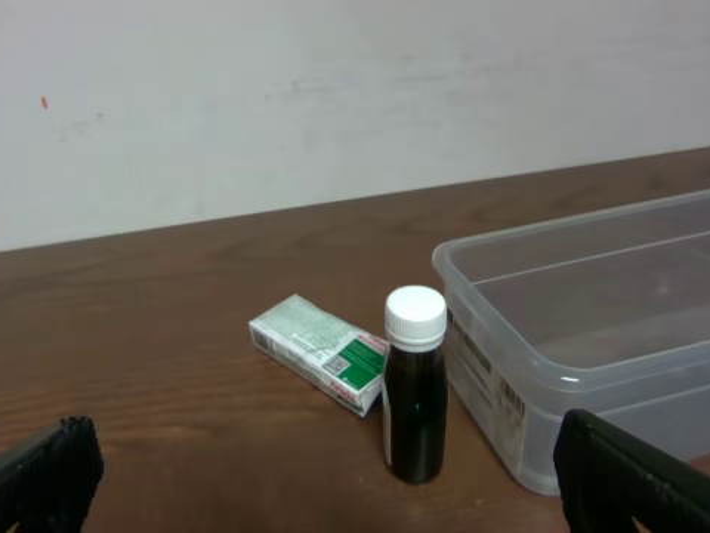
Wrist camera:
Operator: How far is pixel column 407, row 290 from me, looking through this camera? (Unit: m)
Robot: Roughly 0.243 m from the viewpoint.
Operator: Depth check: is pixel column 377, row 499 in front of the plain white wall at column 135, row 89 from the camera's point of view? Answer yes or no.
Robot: Yes.
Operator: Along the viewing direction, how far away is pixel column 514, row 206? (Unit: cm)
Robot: 58.6 cm from the camera.
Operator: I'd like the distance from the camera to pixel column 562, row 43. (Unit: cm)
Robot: Close to 59.3 cm.
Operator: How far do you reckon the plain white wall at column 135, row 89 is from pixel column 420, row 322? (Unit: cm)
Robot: I'd say 45.4 cm.
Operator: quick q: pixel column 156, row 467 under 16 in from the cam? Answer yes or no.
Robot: Yes.
